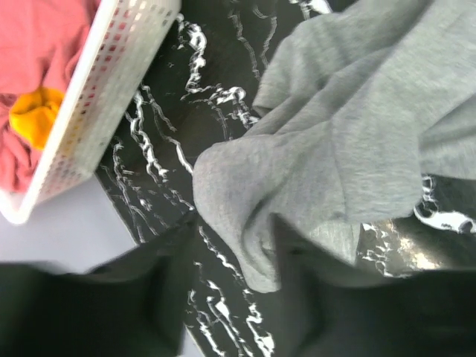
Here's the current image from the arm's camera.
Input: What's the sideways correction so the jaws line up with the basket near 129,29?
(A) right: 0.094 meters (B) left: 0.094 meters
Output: B
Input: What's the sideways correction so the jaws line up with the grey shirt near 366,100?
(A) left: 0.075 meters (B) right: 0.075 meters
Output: B
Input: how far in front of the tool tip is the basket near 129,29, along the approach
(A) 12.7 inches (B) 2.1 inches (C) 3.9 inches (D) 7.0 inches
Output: D
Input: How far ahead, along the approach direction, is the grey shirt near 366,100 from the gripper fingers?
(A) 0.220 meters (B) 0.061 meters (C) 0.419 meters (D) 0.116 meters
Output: B
